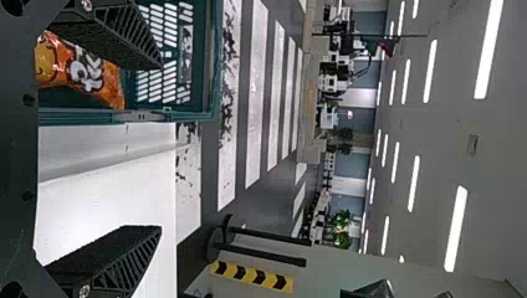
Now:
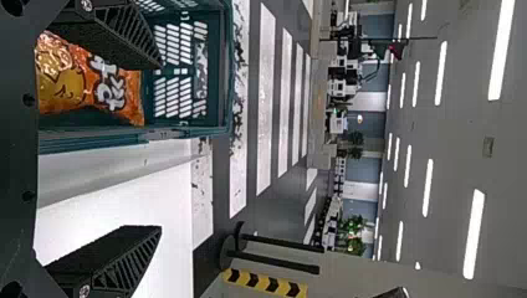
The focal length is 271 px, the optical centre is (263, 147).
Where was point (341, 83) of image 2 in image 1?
[332, 79]
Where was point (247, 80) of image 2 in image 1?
[238, 72]
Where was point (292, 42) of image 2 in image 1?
[285, 36]
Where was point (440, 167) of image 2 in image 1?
[427, 163]
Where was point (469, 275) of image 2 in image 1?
[449, 267]
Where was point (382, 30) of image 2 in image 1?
[374, 27]
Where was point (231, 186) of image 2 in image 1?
[220, 179]
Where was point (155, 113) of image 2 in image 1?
[138, 98]
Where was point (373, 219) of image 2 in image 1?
[360, 214]
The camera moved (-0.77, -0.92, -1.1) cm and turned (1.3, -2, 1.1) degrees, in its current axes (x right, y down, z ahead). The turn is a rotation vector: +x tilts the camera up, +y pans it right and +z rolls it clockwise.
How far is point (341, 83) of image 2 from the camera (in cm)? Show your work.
In image 1: (332, 79)
Lens distortion: small
With the camera's turn undone = (332, 79) rotated by (-1.3, 2, -1.1) degrees = (340, 83)
Disparity in x = 340 − 341 = -1 px, too small to triangulate
Depth by eye ≈ 883.6 cm
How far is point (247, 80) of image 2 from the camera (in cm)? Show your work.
In image 1: (238, 72)
Lens distortion: small
With the camera's turn undone = (238, 72) rotated by (-1.3, 2, -1.1) degrees = (246, 79)
Disparity in x = 246 − 247 = -1 px, too small to triangulate
Depth by eye ≈ 280.3 cm
